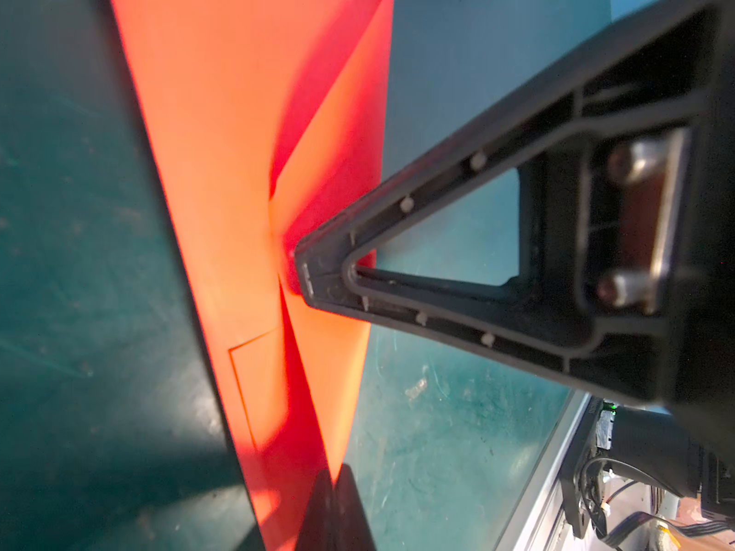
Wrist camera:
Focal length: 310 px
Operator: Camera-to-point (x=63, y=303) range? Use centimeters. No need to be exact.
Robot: 6 centimetres
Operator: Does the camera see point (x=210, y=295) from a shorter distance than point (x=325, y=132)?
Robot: Yes
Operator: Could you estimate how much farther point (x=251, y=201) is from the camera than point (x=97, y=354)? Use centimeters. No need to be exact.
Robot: 2 centimetres
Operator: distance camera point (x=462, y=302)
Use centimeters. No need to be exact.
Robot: 8 centimetres
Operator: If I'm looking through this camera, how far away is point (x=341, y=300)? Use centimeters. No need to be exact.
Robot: 8 centimetres
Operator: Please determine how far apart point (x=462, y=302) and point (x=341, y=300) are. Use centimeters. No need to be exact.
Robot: 3 centimetres
